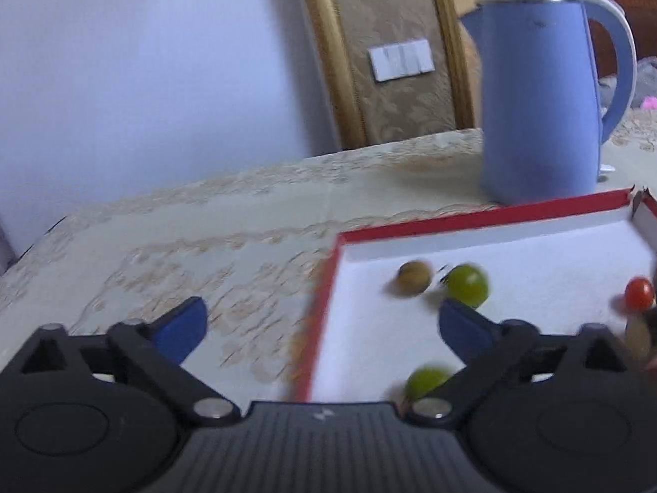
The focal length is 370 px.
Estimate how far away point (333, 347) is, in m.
0.266
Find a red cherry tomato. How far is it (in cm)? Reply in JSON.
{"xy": [639, 293], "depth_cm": 19.7}
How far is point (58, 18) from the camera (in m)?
0.789
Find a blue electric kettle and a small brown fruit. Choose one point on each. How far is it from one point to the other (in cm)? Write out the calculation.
Blue electric kettle: pixel (544, 97), depth ≈ 31.3 cm
Small brown fruit: pixel (414, 277), depth ≈ 28.8 cm
Gap in the image plane ≈ 22.2 cm
Depth gap = 31.3 − 28.8 = 2.5 cm
Straight-line distance = √(gap in the image plane² + depth gap²) = √(22.2² + 2.5²) = 22.3 cm
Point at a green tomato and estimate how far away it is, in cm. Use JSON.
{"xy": [467, 286], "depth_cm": 24.5}
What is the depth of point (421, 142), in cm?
60.9
